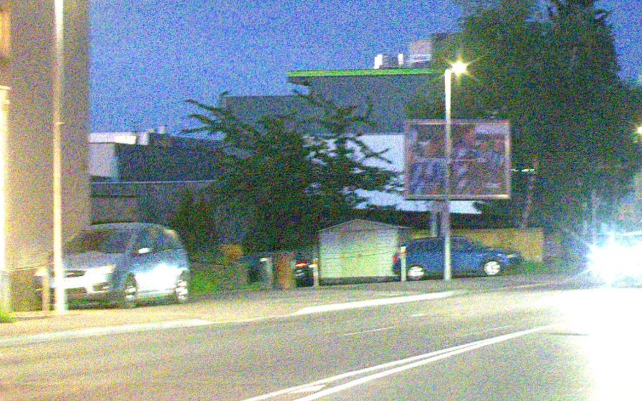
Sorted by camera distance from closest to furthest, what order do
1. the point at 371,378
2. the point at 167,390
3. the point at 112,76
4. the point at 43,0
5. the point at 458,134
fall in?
1. the point at 167,390
2. the point at 371,378
3. the point at 43,0
4. the point at 112,76
5. the point at 458,134

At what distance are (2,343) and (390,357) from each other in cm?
570

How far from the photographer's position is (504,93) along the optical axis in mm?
74100

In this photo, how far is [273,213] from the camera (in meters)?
72.5

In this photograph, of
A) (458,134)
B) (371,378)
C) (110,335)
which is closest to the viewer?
(371,378)

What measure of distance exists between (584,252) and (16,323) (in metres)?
48.4

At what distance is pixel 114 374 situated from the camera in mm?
20690

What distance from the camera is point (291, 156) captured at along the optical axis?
237ft

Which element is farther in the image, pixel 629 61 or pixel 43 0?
pixel 629 61

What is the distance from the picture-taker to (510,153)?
73.6 m

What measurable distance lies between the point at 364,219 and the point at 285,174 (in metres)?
3.25

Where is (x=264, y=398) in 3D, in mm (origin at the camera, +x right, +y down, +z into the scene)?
(-481, 1657, 17685)

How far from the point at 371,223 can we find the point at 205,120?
24.2 feet

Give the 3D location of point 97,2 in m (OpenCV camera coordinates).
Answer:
(-5.40, -4.77, 51.08)

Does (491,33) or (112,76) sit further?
(491,33)

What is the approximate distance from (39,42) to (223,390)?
3056cm

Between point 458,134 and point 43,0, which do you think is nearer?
point 43,0

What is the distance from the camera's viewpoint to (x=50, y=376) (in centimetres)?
2083

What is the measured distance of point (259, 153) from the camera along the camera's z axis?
249ft

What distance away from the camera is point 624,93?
7468 centimetres

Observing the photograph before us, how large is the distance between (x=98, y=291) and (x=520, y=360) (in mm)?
17401

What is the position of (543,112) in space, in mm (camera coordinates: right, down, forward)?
(7751, -3045, 72847)

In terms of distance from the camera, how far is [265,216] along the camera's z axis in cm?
7710
